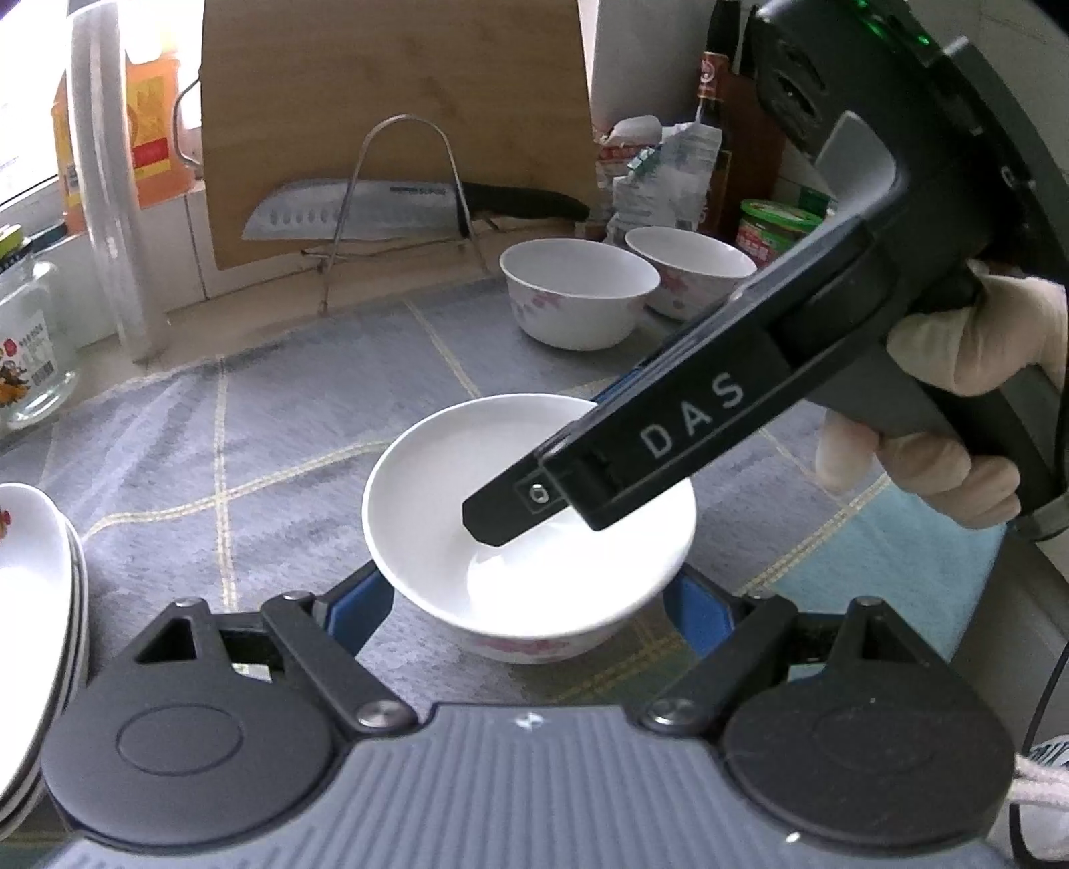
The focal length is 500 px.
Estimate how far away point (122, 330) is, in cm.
29.0
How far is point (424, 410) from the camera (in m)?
0.279
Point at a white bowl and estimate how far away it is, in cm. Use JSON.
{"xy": [573, 312], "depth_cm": 29.4}
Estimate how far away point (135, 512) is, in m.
0.198
